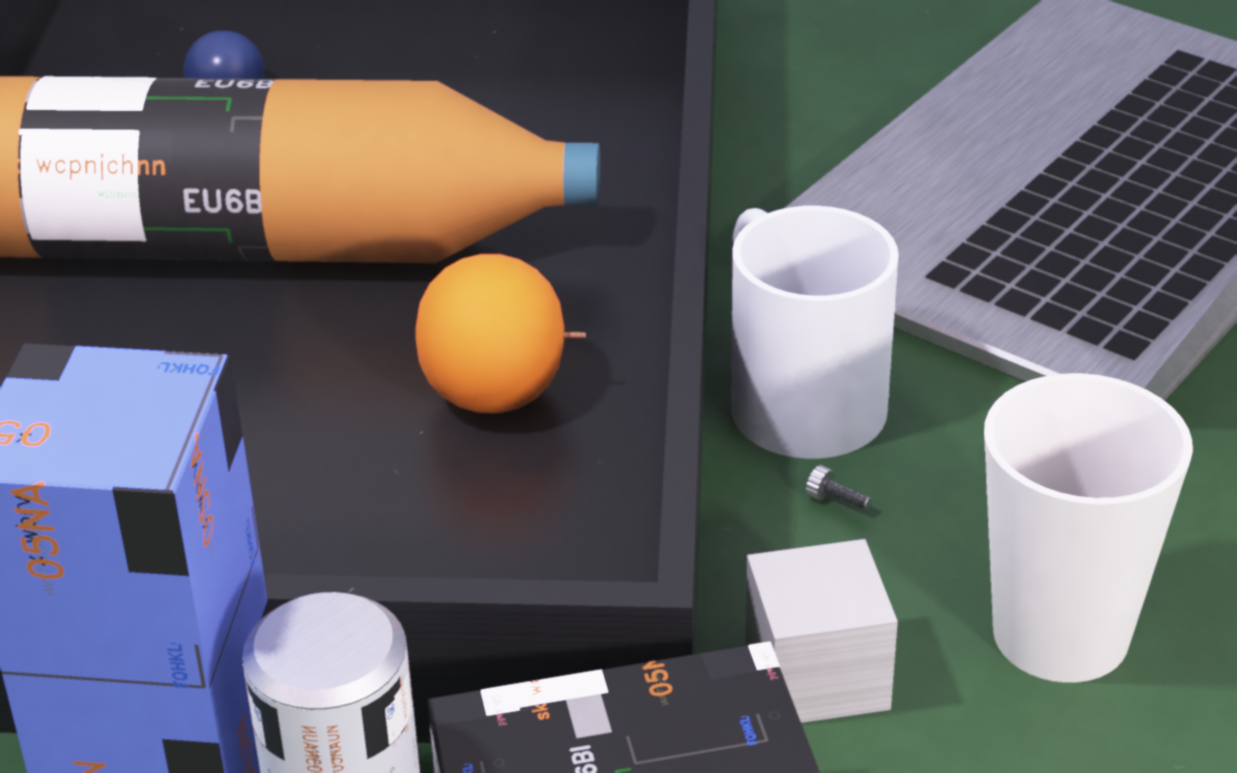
Q1. How far off is the mug seen at (811, 344) from whoever took this picture? Give it in inches. Tell me briefly.
A1. The camera is separated from the mug seen at (811, 344) by 39.3 inches.

Q2. The bottle seen at (268, 170) is how far from the camera? Give it in inches. Tell me briefly.
A2. The distance between the lens and the bottle seen at (268, 170) is 43.3 inches.

Q3. Guess how far the bolt seen at (826, 486) is from the lens. Give it in inches. Tell me briefly.
A3. The camera is separated from the bolt seen at (826, 486) by 39.7 inches.

Q4. How far is point (740, 251) from me, looking through this camera? Give it in inches. Tell me briefly.
A4. The camera is separated from point (740, 251) by 40.1 inches.

Q5. Which is nearer to the camera, would you say: point (963, 588) or point (131, 254)? Tell me briefly.
A5. Of point (963, 588) and point (131, 254), the camera is closer to point (963, 588).

Q6. What distance separates point (569, 445) from the camera? Give it in inches. Tell me briefly.
A6. Relative to the camera, point (569, 445) sits at a depth of 41.1 inches.

Q7. Is it more than 80 inches from the camera to the cup seen at (1073, 544)? (Y/N)
A7. N

